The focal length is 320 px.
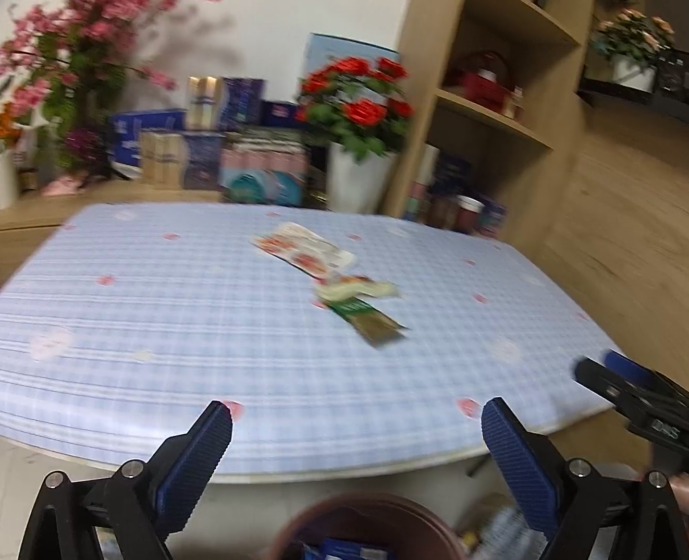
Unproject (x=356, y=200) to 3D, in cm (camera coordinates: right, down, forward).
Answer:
(2.8, -19.9, 78.6)

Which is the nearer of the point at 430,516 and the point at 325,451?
the point at 325,451

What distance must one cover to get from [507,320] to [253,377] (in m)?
0.425

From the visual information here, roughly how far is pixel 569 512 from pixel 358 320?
345mm

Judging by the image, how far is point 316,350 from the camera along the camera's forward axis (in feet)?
1.156

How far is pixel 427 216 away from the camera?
0.914m

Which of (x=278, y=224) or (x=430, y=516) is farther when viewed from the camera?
(x=278, y=224)

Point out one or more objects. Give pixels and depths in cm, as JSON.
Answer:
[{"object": "green-brown sachet", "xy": [370, 321], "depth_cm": 38.6}, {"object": "brown bin", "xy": [305, 525], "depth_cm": 31.3}, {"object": "pale yellow wrapper", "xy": [357, 290], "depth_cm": 45.7}, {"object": "white-red packet", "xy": [302, 248], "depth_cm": 54.1}]

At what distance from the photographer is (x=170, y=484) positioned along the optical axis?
2.35 inches

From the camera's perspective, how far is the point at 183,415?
24.3 centimetres

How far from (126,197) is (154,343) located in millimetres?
644

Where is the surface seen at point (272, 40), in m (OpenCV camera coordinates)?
(-0.231, -0.767, 0.791)

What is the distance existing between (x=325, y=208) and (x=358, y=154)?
0.761 feet

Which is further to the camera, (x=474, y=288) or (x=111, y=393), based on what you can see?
(x=474, y=288)

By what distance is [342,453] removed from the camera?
25.7 centimetres

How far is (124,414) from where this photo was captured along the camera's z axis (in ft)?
0.730

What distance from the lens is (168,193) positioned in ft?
2.543

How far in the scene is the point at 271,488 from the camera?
0.609 m
